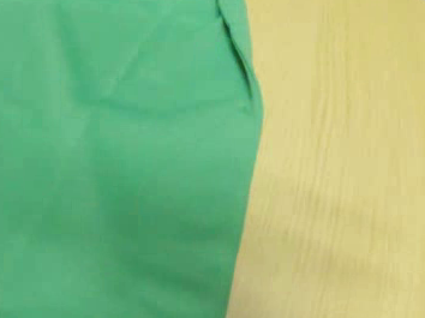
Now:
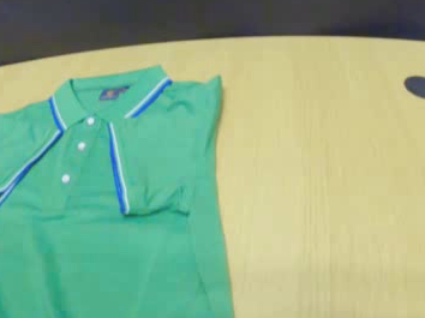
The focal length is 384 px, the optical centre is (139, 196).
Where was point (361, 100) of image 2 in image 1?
out of view
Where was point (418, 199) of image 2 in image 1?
[423, 47]
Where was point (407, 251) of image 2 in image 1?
[416, 70]
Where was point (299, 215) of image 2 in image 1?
[317, 15]
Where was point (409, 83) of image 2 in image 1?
out of view
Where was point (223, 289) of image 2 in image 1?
[244, 34]
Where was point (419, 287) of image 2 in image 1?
out of view
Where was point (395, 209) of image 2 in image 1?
[403, 43]
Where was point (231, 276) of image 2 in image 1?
[250, 31]
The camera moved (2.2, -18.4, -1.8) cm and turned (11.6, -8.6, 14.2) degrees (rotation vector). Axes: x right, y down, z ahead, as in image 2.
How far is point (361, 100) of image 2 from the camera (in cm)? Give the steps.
Same point in image 1: out of view, so can't triangulate
Depth by eye ≈ 39.0 cm
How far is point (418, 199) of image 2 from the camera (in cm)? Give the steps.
Same point in image 1: (423, 47)
Lens distortion: too large to triangulate
Depth by eye ≈ 28.5 cm
